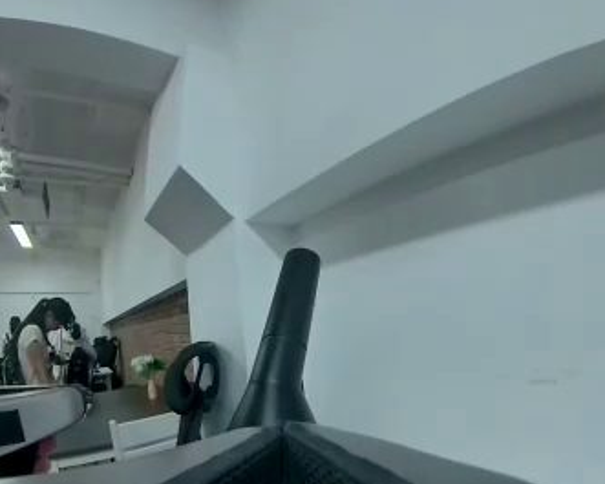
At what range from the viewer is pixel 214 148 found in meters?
0.756

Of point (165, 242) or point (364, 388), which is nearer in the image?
point (364, 388)

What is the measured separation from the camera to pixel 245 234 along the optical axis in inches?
29.13

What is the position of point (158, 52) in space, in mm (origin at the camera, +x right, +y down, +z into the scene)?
(-485, -682, 827)

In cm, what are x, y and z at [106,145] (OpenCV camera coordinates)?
(-200.2, -107.9, 249.9)

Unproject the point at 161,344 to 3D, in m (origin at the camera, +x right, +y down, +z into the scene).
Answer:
(-1.124, 0.789, 1.937)

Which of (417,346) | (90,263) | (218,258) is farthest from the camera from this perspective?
(90,263)

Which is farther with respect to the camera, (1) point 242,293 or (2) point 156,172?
(2) point 156,172

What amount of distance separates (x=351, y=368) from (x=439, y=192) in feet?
1.462

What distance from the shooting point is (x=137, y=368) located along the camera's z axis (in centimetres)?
142.9

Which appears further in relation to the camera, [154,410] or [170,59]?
[154,410]

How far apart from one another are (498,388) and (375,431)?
30.3cm

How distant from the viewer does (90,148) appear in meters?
2.467

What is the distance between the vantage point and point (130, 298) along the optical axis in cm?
219.7

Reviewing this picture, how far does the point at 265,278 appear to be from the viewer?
2.425 ft

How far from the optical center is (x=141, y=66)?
866 millimetres

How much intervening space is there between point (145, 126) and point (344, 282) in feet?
8.619

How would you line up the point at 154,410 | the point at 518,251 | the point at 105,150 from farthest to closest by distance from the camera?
the point at 105,150
the point at 154,410
the point at 518,251

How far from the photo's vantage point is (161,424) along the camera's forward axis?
2.849 feet

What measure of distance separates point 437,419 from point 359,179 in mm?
528

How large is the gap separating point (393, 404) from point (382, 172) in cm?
50.7

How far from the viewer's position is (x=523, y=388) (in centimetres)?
35.9

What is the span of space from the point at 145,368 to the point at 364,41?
188.0cm
